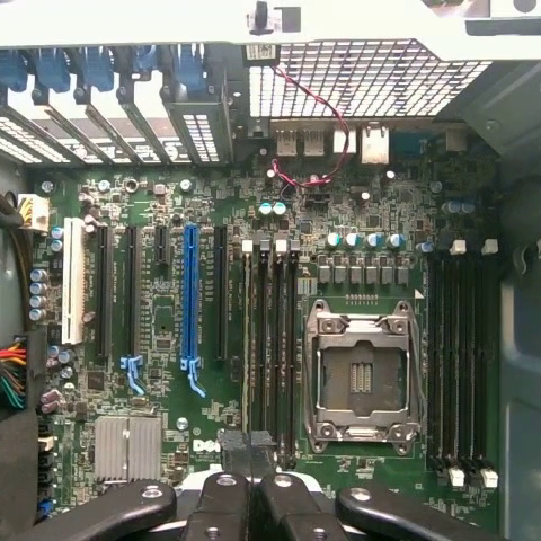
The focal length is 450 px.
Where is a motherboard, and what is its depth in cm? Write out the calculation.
Pixel: (210, 301)
Edge pixels: (49, 331), (497, 331)
Size in the image = 497 - 49 = 448 px
Physical size ~ 30.7 cm
Distance from the camera = focal length * physical size / size in the image = 450 * 30.7 / 448 = 30.8 cm
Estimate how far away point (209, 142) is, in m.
0.258
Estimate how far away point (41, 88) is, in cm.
20.6
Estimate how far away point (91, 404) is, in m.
0.312
